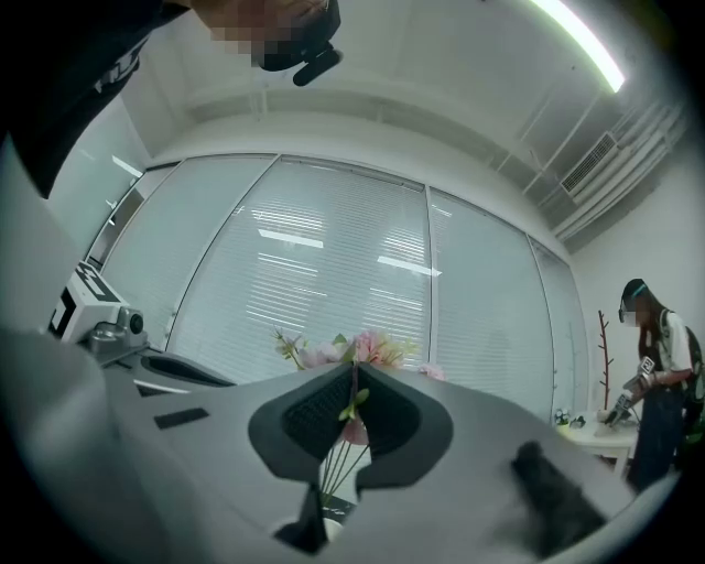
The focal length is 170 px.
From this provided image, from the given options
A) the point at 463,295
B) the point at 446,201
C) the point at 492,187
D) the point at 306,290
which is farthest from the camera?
the point at 492,187

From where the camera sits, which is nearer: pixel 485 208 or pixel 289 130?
pixel 485 208

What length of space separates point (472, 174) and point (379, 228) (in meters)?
1.466

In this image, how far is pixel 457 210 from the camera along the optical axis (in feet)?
3.375

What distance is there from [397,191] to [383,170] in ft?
0.689

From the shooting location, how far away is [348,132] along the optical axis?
1.290 meters

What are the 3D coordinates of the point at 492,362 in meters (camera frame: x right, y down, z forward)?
(0.682, 0.405, 0.632)

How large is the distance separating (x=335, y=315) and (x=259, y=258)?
428mm

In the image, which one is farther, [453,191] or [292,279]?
[453,191]

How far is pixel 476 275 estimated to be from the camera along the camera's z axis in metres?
0.817

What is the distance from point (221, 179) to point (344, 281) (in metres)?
1.139

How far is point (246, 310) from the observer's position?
0.592m

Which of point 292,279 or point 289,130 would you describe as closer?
point 292,279

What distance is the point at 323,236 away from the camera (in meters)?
0.777

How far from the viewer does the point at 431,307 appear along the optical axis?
694 millimetres

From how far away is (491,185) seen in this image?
4.453ft

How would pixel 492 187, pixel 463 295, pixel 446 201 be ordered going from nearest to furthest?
1. pixel 463 295
2. pixel 446 201
3. pixel 492 187

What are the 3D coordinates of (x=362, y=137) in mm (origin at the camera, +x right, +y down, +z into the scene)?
(78, -1354, 1279)

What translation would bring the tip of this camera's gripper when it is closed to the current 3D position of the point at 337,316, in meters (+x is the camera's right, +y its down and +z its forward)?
(-0.059, 0.087, 0.532)

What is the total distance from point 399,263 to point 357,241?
8.94 inches

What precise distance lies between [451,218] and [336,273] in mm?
853

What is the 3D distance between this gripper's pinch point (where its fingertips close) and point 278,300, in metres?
0.602

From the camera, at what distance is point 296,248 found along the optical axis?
0.732 metres

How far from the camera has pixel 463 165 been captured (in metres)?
1.398

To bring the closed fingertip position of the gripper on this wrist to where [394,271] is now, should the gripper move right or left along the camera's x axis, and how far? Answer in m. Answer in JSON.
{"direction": "right", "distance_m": 0.192}

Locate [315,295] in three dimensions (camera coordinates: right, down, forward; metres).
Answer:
(-0.157, 0.060, 0.658)

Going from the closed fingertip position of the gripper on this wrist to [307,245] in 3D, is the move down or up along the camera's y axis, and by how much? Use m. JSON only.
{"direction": "up", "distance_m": 0.219}
